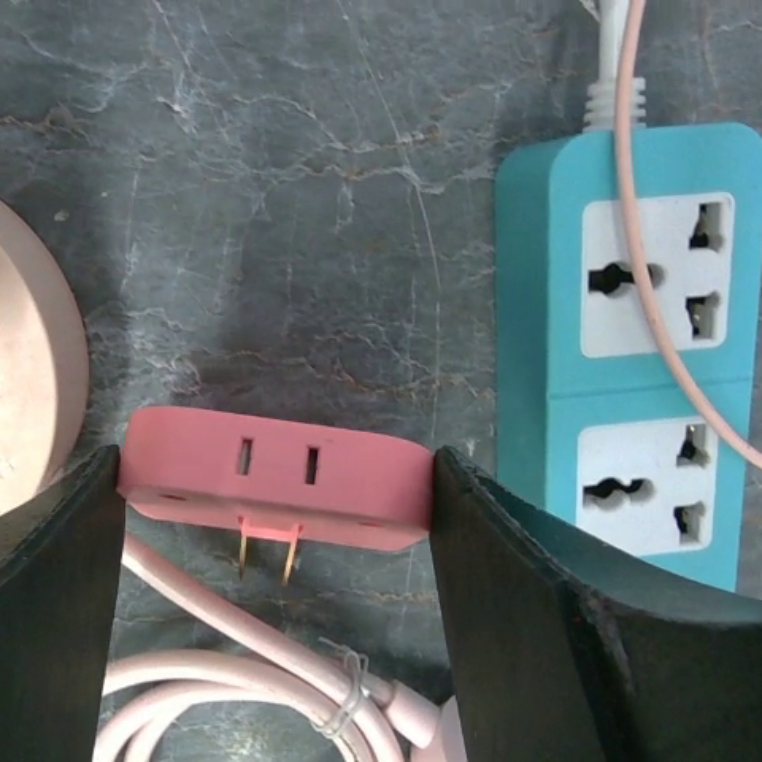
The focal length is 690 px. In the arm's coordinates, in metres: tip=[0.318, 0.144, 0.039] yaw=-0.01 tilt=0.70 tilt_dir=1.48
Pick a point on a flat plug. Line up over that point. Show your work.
Flat plug: pixel (277, 480)
Going straight down, the gripper lands at: (279, 460)
Error right in the picture ≈ -0.002 m
Error up in the picture ≈ 0.004 m
Picture right, in the arm's axes = (cos(yaw), sin(yaw)) = (cos(-0.01), sin(-0.01)) = (1.000, -0.010)
Picture up, in the arm's axes = (-sin(yaw), cos(yaw)) = (0.010, 1.000)
Move = error right * picture right + error up * picture up = -0.002 * (1.000, -0.010) + 0.004 * (0.010, 1.000) = (-0.002, 0.004) m
New position = tip + move = (0.318, 0.144) + (-0.002, 0.004) = (0.316, 0.148) m
Distance to move = sqrt((-0.002)^2 + 0.004^2) = 0.004 m
Already lined up (within 0.02 m)? 0.004 < 0.02, so yes
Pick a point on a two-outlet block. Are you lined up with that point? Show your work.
Two-outlet block: pixel (635, 365)
Going straight down, the gripper lands at: (279, 460)
Error right in the picture ≈ 0.079 m
Error up in the picture ≈ 0.020 m
Picture right, in the arm's axes = (cos(yaw), sin(yaw)) = (cos(-0.01), sin(-0.01)) = (1.000, -0.010)
Picture up, in the arm's axes = (-sin(yaw), cos(yaw)) = (0.010, 1.000)
Move = error right * picture right + error up * picture up = 0.079 * (1.000, -0.010) + 0.020 * (0.010, 1.000) = (0.079, 0.019) m
New position = tip + move = (0.318, 0.144) + (0.079, 0.019) = (0.397, 0.163) m
Distance to move = sqrt(0.079^2 + 0.019^2) = 0.081 m
Lined up (within 0.02 m)? 0.081 >= 0.02, so no
